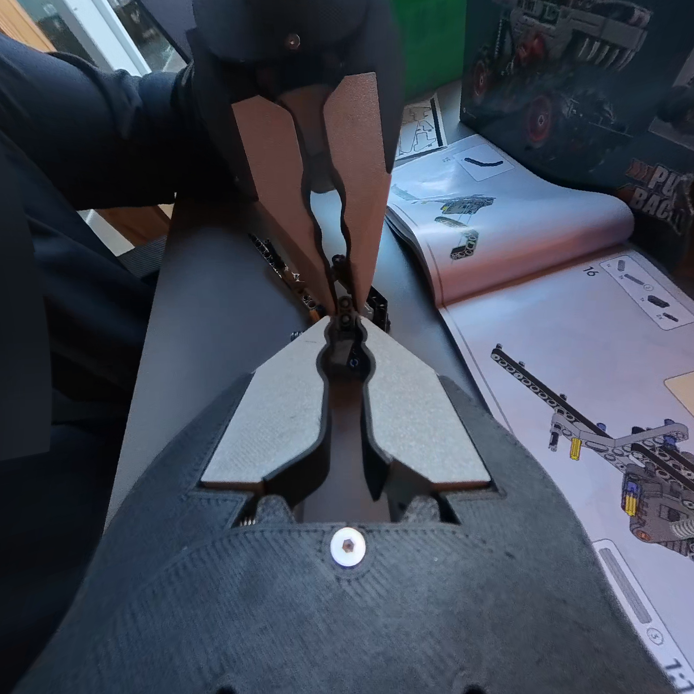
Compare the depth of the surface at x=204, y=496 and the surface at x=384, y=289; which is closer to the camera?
surface at x=204, y=496
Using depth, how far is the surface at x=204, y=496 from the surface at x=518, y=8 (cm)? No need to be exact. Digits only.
34
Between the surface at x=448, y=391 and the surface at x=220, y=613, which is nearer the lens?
surface at x=220, y=613
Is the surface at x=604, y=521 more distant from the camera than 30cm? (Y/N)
N.
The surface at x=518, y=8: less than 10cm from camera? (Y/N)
N.
